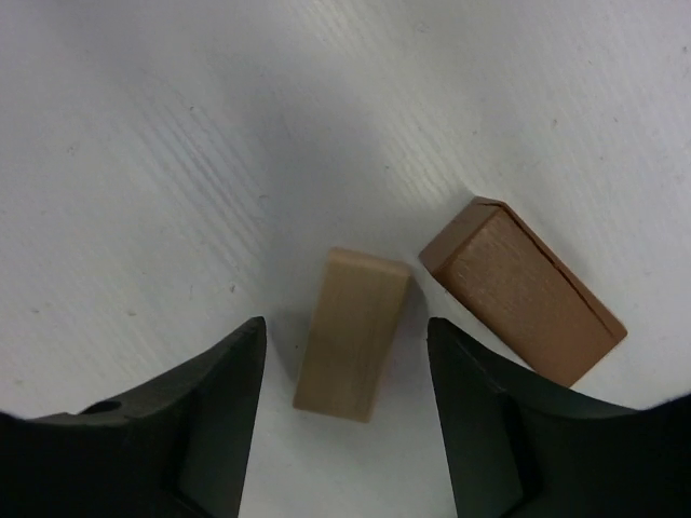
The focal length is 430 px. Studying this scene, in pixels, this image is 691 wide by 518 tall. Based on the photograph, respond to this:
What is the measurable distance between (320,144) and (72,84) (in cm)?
8.9

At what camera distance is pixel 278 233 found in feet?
0.514

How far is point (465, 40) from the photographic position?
143 mm

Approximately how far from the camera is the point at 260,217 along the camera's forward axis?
156 millimetres

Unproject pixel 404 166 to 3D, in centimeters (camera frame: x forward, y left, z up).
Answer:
(15.2, -1.8, 3.5)

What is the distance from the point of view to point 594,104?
14.7 centimetres

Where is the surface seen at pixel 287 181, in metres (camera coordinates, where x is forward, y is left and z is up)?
(0.153, 0.024, 0.030)

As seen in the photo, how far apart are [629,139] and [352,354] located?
0.412 feet

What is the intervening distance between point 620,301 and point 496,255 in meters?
0.069

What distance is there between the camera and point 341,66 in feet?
0.475

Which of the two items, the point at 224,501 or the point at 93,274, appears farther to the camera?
the point at 93,274

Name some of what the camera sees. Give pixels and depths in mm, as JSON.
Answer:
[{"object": "pale tan block", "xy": [354, 332], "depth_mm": 154}, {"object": "reddish brown block", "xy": [524, 291], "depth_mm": 133}]

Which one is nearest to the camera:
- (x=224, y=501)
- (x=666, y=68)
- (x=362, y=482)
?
(x=224, y=501)

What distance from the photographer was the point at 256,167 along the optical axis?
0.152 meters

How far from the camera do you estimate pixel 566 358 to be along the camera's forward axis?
138 mm

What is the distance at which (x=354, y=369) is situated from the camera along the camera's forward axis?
0.517 ft

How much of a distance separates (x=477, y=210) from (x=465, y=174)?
1.9cm

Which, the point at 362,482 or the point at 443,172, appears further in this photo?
the point at 362,482
